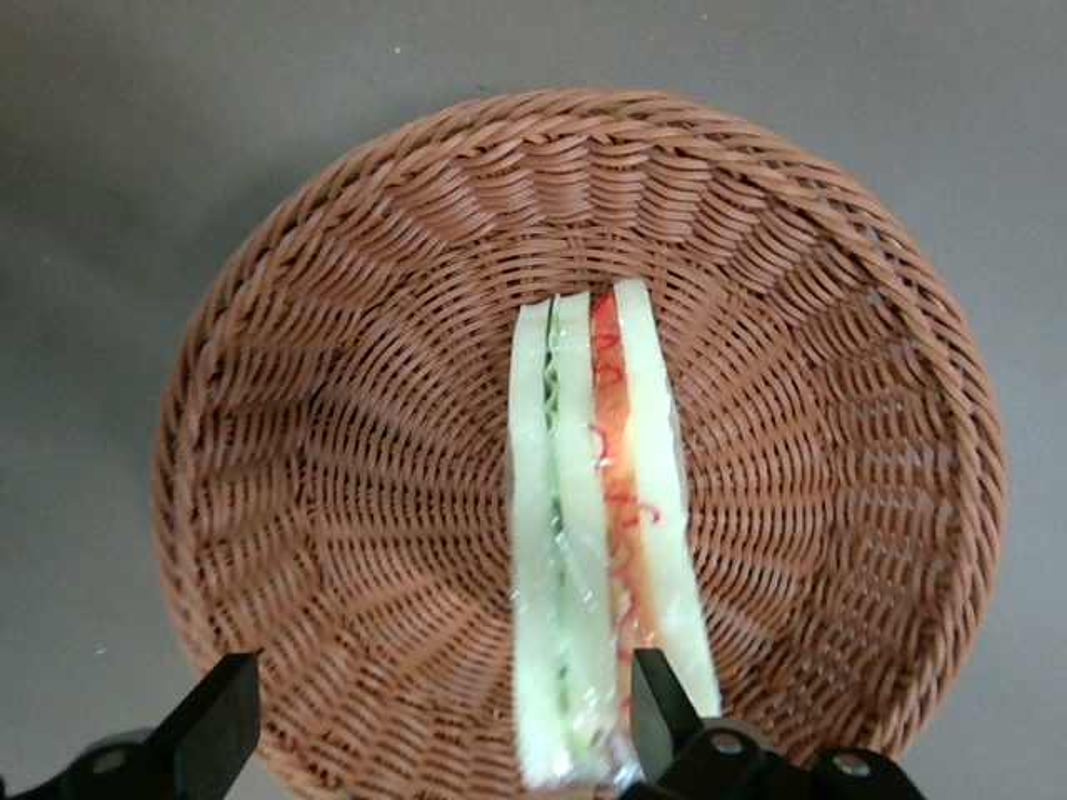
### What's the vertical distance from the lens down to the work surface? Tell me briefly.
The lens's height over the work surface is 26.6 cm.

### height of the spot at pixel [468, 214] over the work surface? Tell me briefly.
The spot at pixel [468, 214] is 2.7 cm above the work surface.

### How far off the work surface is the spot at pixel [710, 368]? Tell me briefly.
The spot at pixel [710, 368] is 1.8 cm above the work surface.

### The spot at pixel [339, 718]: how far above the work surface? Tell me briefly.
The spot at pixel [339, 718] is 3.3 cm above the work surface.

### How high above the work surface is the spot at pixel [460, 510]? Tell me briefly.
Relative to the work surface, the height of the spot at pixel [460, 510] is 1.5 cm.

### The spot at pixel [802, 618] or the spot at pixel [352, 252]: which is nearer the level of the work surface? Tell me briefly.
The one that's lower is the spot at pixel [802, 618].

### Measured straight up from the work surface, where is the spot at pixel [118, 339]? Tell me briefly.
The spot at pixel [118, 339] is 0.0 cm above the work surface.

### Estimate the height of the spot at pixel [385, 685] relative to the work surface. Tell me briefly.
Relative to the work surface, the height of the spot at pixel [385, 685] is 1.6 cm.

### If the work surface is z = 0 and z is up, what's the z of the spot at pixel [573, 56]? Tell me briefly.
The spot at pixel [573, 56] is 0.0 cm above the work surface.

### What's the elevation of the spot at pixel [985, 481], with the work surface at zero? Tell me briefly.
Relative to the work surface, the height of the spot at pixel [985, 481] is 5.9 cm.

